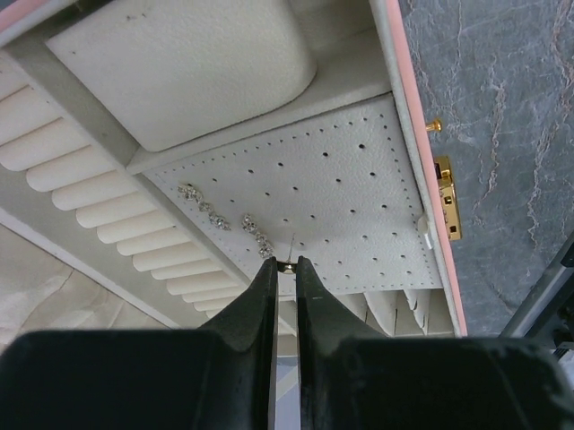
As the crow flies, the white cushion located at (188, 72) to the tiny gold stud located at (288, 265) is 7 centimetres.
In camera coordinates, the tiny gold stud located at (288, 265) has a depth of 13 centimetres.
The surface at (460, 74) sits 17 centimetres from the camera.
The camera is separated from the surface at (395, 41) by 8 centimetres.
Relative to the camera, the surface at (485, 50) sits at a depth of 16 centimetres.
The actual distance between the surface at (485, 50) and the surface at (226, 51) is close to 13 centimetres.
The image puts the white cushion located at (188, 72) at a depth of 10 centimetres.
